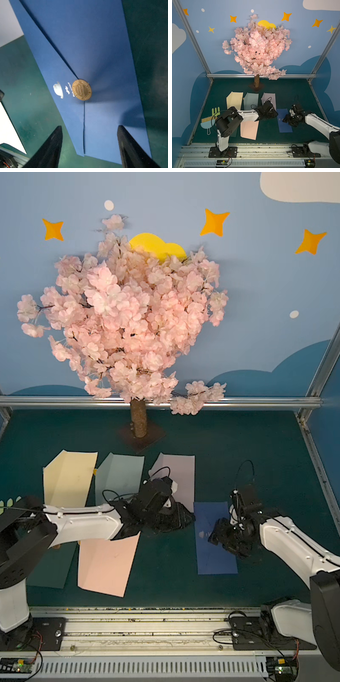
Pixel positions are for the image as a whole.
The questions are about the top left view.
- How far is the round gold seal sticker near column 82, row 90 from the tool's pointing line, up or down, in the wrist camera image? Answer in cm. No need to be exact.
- 3 centimetres up
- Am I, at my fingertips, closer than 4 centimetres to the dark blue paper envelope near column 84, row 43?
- no
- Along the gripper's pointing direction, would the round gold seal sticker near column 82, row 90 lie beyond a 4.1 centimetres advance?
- no
